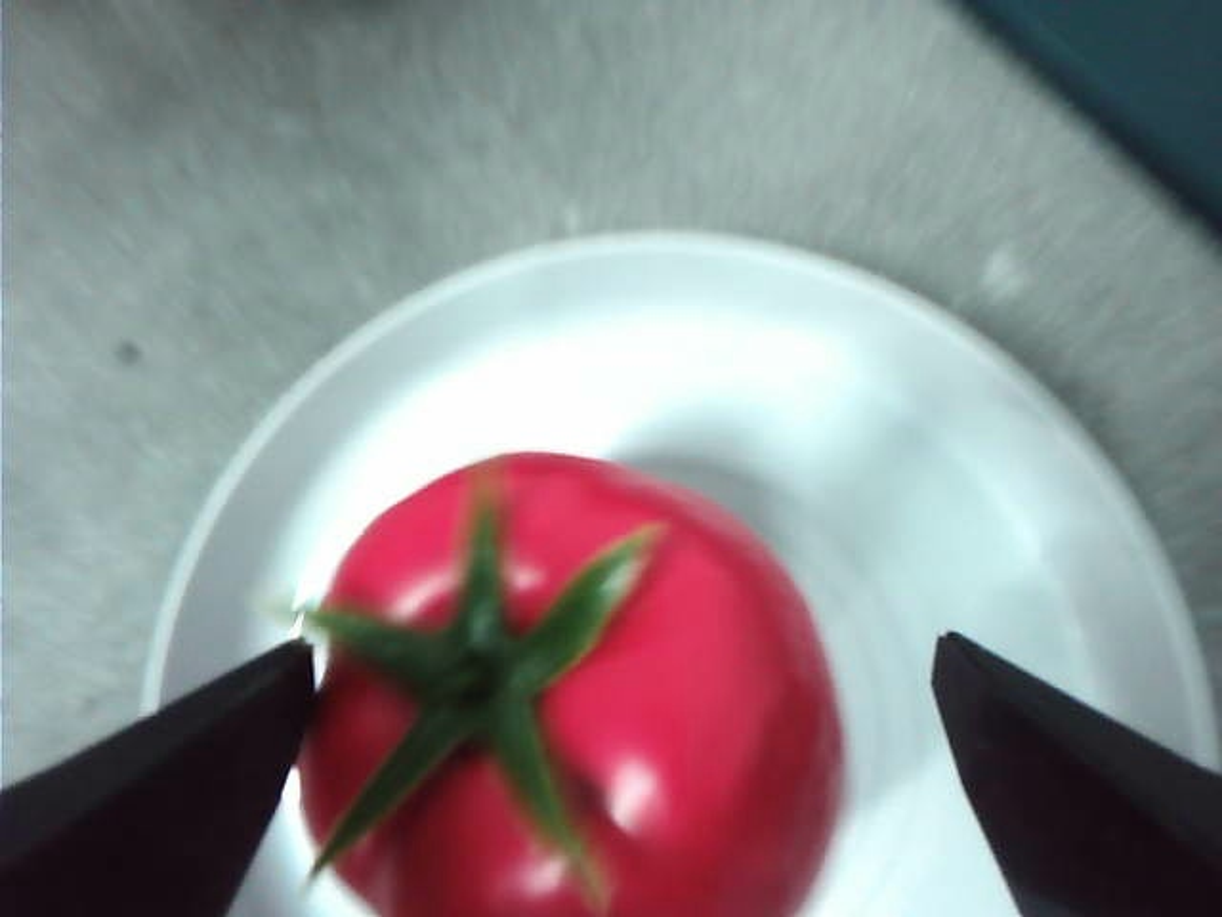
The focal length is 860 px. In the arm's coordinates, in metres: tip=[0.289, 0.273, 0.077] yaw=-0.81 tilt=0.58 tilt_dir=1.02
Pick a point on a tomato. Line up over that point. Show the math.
Tomato: at (575, 690)
Spot straight below the gripper: (632, 662)
Offset right in the image: about -0.003 m
Offset up in the image: about -0.002 m
Image right, in the arm's axes = (cos(yaw), sin(yaw)) = (cos(-0.81), sin(-0.81)) = (0.689, -0.724)
Image up, in the arm's axes = (-sin(yaw), cos(yaw)) = (0.724, 0.689)
Move = offset right * image right + offset up * image up = -0.003 * (0.689, -0.724) + (-0.002) * (0.724, 0.689) = (-0.004, 0.001) m
Goal = tip + move = (0.289, 0.273) + (-0.004, 0.001) = (0.285, 0.274) m
Distance to move = sqrt((-0.004)^2 + 0.001^2) = 0.004 m
Lined up to begin with (within 0.02 m)? 0.004 < 0.02, so yes
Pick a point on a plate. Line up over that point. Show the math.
Plate: at (955, 440)
Spot straight below the gripper: (632, 662)
Offset right in the image: about 0.055 m
Offset up in the image: about 0.040 m
Image right, in the arm's axes = (cos(yaw), sin(yaw)) = (cos(-0.81), sin(-0.81)) = (0.689, -0.724)
Image up, in the arm's axes = (-sin(yaw), cos(yaw)) = (0.724, 0.689)
Move = offset right * image right + offset up * image up = 0.055 * (0.689, -0.724) + 0.040 * (0.724, 0.689) = (0.067, -0.012) m
Goal = tip + move = (0.289, 0.273) + (0.067, -0.012) = (0.356, 0.261) m
Distance to move = sqrt(0.067^2 + (-0.012)^2) = 0.068 m
Lined up to begin with (within 0.02 m)? 0.068 >= 0.02, so no
